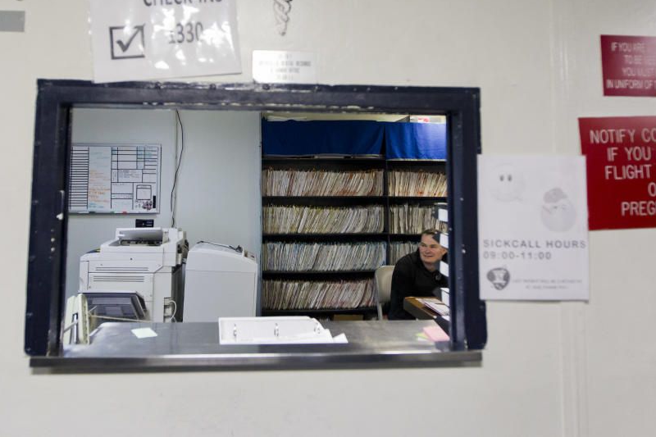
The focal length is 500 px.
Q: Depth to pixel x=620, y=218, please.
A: 42.8 in.
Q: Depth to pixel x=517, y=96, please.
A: 43.0 in.
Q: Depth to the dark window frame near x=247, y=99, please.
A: 40.9 in.
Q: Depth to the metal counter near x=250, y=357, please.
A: 40.5 in.
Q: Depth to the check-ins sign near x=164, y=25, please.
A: 41.3 in.
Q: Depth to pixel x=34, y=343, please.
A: 39.4 in.
